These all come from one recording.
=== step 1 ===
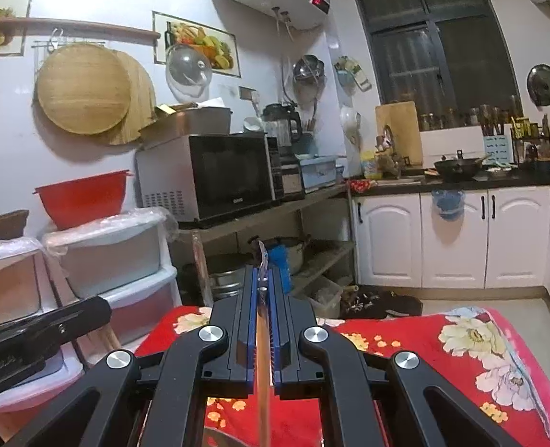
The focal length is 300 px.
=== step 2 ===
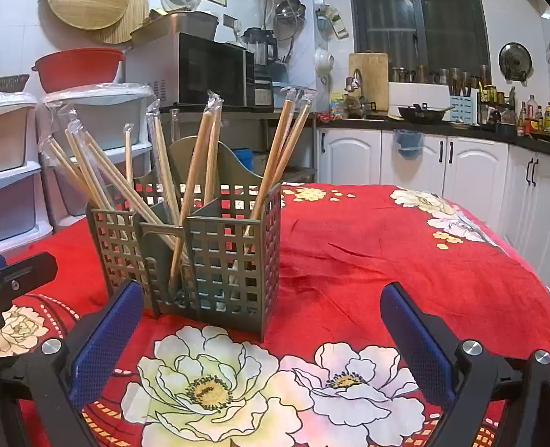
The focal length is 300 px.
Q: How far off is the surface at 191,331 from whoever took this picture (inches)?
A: 8.9 in
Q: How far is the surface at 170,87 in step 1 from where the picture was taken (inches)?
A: 44.6 in
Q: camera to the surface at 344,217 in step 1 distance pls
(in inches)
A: 69.9 in
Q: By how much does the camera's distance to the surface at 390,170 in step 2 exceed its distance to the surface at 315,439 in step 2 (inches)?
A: 59.3 in
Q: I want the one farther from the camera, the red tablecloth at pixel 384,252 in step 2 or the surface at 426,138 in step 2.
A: The surface at 426,138 in step 2
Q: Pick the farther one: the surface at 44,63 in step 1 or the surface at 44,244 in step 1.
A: The surface at 44,63 in step 1
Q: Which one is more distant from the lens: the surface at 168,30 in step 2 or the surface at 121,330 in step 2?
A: The surface at 168,30 in step 2
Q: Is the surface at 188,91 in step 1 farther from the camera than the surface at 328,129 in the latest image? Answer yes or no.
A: No
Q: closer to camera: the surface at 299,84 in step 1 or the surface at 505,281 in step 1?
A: The surface at 505,281 in step 1
